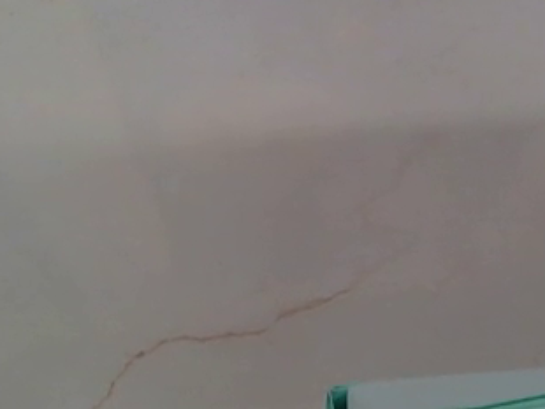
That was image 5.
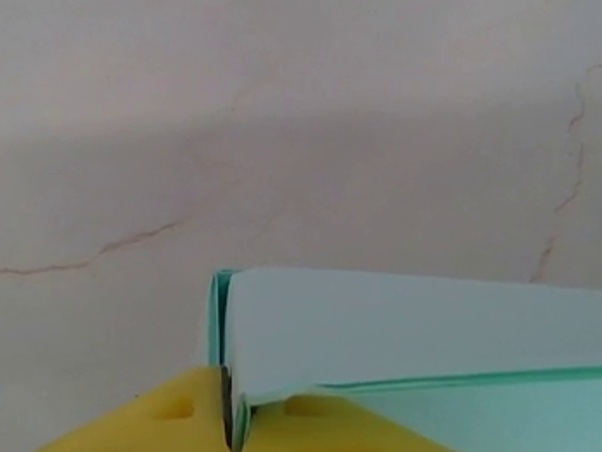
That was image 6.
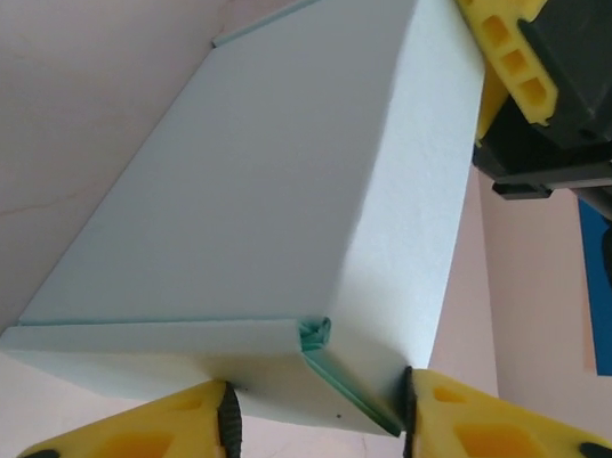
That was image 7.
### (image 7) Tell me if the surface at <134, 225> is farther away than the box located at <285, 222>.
Yes

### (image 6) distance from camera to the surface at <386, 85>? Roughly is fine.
Measured from the camera, the surface at <386, 85> is 25 centimetres away.

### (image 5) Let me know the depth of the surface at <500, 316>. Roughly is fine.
The distance from the camera to the surface at <500, 316> is 22 centimetres.

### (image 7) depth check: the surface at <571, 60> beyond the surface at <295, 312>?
Yes

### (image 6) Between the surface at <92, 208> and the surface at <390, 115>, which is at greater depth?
Between the surface at <390, 115> and the surface at <92, 208>, the one that lies farther from the camera is the surface at <390, 115>.

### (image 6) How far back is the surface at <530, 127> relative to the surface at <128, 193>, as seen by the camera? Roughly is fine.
Measured from the camera, the surface at <530, 127> sits behind the surface at <128, 193> by 4 centimetres.

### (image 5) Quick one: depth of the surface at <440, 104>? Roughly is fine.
In camera coordinates, the surface at <440, 104> has a depth of 26 centimetres.

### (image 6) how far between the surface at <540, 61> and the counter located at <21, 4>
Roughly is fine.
Measured point to point, the surface at <540, 61> and the counter located at <21, 4> are 20 centimetres apart.

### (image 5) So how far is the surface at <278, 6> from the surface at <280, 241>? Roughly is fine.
The distance from the surface at <278, 6> to the surface at <280, 241> is 10 centimetres.

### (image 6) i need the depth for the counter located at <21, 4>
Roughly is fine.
Seen from the camera, the counter located at <21, 4> lies at a depth of 24 centimetres.

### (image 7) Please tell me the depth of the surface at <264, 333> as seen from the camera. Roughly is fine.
From the lens, the surface at <264, 333> is about 8 centimetres away.

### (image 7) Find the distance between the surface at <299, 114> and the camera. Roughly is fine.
Measured from the camera, the surface at <299, 114> is 12 centimetres away.

